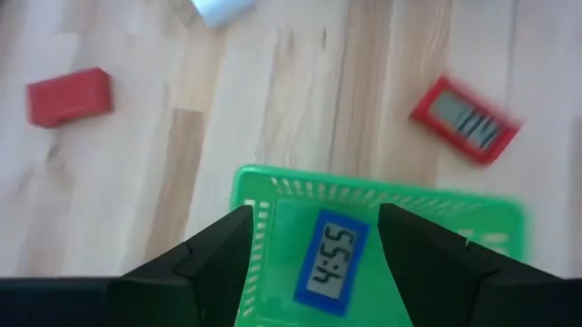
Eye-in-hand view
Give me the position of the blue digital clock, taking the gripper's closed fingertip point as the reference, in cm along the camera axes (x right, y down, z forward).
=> (1.8, 5.0, 9.9)
